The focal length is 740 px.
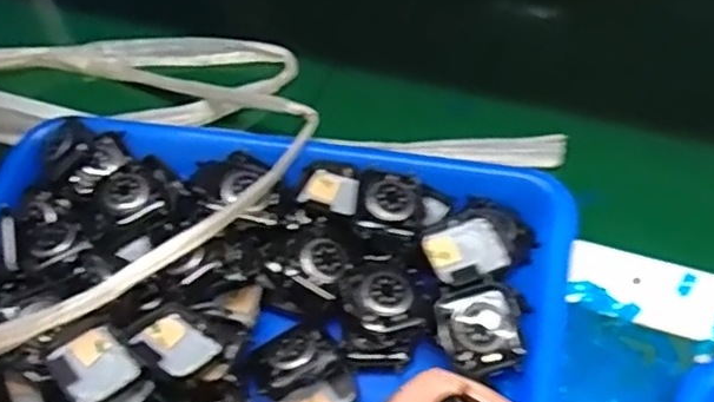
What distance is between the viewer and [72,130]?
442mm

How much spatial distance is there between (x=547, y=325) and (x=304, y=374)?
0.393ft

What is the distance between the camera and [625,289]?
392 mm

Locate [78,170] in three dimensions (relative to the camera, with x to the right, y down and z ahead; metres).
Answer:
(-0.164, -0.017, 0.432)

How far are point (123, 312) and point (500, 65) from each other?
0.955 metres

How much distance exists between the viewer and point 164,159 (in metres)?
0.441

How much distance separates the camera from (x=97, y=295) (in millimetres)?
347

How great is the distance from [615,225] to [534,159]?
0.131 metres

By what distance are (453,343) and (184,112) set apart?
23.5cm

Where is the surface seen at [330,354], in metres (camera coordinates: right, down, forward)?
(-0.013, 0.076, 0.359)

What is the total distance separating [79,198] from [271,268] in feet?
0.443

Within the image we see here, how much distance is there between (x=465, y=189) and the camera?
41.1 centimetres

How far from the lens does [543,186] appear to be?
0.395m

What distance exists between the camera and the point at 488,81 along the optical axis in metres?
1.227

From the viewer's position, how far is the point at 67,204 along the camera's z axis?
429 millimetres

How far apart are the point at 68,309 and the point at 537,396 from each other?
223 millimetres

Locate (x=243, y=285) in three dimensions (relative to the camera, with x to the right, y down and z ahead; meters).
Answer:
(-0.060, 0.046, 0.387)

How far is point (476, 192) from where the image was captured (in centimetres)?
41.2
